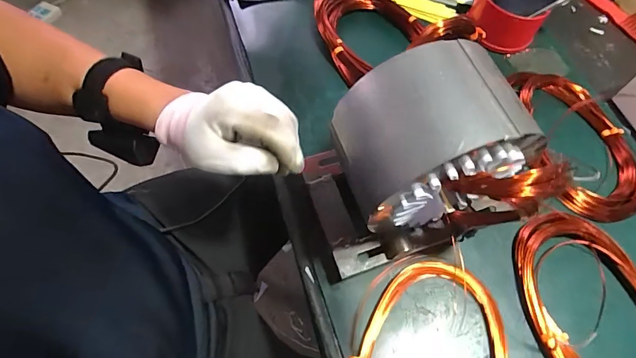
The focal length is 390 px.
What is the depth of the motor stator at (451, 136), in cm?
30.3
